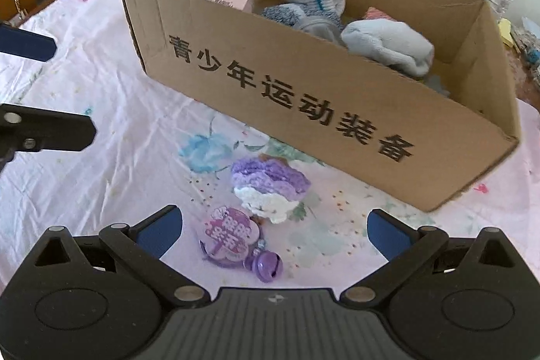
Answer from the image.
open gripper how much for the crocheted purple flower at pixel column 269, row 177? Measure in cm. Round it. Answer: 2 centimetres.
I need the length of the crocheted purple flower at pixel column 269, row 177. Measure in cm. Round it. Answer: 5 centimetres.
